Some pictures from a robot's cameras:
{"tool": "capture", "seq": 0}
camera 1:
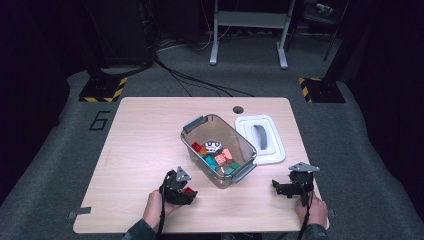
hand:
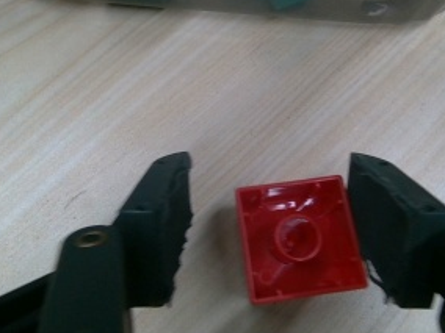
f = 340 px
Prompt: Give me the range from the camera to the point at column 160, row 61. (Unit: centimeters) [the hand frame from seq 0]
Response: 14.1 cm

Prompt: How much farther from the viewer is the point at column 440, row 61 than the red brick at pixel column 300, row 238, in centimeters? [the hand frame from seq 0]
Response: 5.0 cm

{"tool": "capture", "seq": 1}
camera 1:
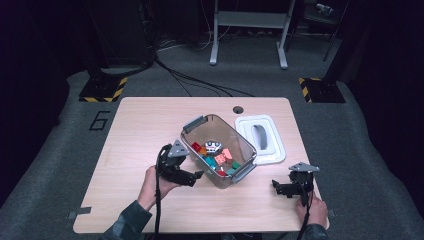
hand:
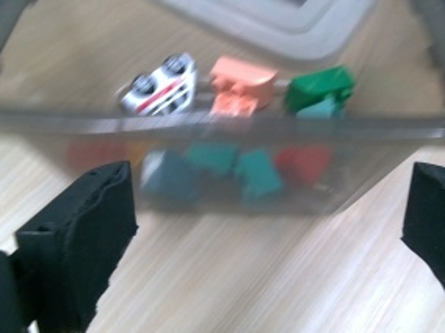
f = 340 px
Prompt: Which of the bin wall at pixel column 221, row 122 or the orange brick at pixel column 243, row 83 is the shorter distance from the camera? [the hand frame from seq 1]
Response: the bin wall

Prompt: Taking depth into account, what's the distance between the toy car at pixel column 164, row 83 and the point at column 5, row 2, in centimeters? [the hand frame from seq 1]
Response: 10.1 cm

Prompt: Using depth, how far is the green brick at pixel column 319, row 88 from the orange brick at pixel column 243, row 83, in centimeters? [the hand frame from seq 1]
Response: 5.7 cm

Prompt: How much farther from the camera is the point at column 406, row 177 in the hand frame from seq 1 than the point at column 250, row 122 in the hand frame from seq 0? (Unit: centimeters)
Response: 12.6 cm

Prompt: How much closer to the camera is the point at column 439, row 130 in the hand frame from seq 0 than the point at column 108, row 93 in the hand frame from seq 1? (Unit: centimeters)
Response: 16.9 cm

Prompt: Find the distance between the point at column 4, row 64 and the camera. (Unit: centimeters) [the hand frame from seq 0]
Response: 14.3 cm

